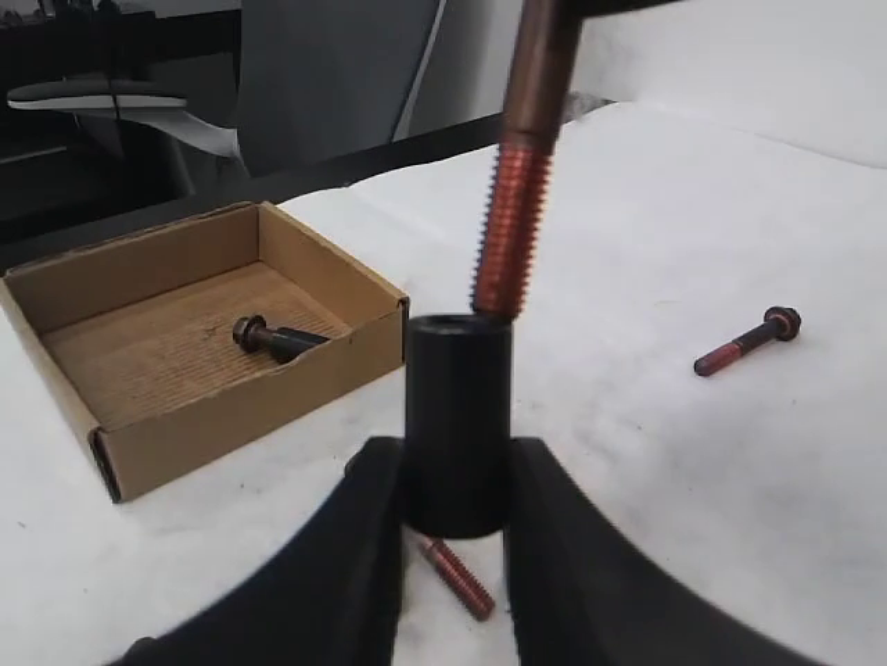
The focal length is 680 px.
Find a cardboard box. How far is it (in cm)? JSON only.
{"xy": [236, 410], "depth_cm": 29.4}
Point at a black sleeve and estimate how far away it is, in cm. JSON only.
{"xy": [459, 390], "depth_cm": 10.7}
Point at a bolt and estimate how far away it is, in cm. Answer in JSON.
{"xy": [512, 236], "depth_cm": 11.8}
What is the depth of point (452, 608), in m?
0.241
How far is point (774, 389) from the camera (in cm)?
34.6
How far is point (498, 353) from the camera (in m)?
0.110
